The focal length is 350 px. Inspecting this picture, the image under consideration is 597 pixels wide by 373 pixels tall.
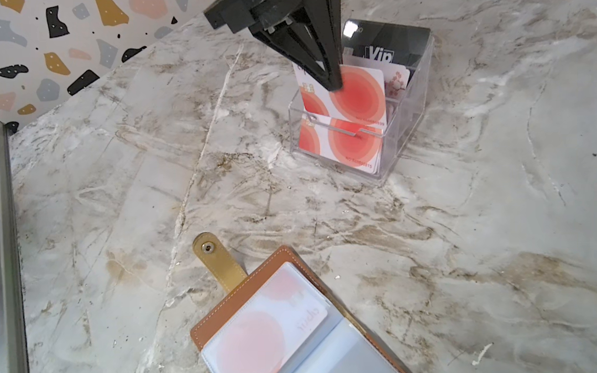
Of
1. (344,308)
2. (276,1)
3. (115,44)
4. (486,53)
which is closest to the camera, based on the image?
(276,1)

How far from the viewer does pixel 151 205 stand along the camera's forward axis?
0.39m

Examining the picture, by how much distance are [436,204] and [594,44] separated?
0.23m

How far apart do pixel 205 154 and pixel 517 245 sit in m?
0.32

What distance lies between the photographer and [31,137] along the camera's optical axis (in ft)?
1.76

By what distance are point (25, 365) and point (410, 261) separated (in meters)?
0.35

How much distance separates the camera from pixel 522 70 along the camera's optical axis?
351mm

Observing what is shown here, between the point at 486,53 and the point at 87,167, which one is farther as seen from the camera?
the point at 87,167

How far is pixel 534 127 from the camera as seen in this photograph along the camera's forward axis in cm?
31.1

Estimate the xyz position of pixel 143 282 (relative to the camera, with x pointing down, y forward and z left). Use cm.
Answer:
(8.5, 32.9, 14.6)

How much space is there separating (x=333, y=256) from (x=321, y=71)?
0.14 meters

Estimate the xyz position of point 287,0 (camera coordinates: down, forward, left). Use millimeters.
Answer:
(-107, 225, 7)

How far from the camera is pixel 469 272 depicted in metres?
0.26

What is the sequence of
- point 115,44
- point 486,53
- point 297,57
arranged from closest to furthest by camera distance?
1. point 297,57
2. point 486,53
3. point 115,44

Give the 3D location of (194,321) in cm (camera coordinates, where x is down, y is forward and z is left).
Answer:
(10.7, 29.2, 8.8)

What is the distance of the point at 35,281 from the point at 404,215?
0.38 metres

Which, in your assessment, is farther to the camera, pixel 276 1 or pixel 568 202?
pixel 568 202

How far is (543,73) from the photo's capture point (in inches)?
13.46

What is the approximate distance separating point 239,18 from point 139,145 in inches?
10.67

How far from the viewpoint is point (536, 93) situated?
33.1cm

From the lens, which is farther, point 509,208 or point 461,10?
point 461,10

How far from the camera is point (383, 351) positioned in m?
0.23

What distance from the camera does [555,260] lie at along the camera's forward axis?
24.4 centimetres
